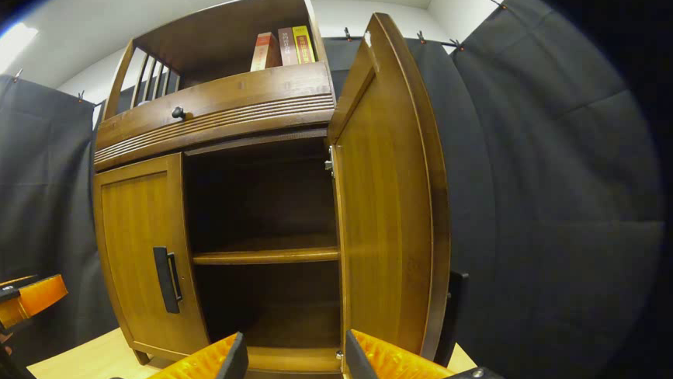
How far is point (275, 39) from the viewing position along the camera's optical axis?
66.5cm

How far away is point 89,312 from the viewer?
2.116ft

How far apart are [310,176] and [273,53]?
0.470 metres

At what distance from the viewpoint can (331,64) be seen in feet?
3.444

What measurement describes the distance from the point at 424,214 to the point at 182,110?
1.617 feet

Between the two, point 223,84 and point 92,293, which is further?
point 92,293

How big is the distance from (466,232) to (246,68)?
3.908 ft

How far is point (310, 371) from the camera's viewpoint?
0.402 meters

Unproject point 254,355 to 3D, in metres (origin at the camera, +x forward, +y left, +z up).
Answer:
(0.445, 0.178, -0.447)

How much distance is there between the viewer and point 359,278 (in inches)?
11.06

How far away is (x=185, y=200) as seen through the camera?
0.412m

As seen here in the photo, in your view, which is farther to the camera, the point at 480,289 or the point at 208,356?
the point at 480,289

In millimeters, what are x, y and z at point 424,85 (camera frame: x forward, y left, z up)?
(115, -48, 62)

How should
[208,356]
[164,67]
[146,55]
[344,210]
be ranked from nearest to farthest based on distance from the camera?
1. [208,356]
2. [344,210]
3. [146,55]
4. [164,67]

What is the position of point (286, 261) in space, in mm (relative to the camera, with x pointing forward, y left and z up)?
(401, 82, -138)

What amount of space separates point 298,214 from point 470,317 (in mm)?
966

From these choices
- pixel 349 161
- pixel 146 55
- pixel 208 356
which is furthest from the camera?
pixel 146 55

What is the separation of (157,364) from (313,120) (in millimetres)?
856

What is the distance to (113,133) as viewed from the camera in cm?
41.5

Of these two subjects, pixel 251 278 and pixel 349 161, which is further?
pixel 251 278

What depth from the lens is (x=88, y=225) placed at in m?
0.843

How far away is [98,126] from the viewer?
415 mm

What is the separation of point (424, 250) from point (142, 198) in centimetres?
53.1
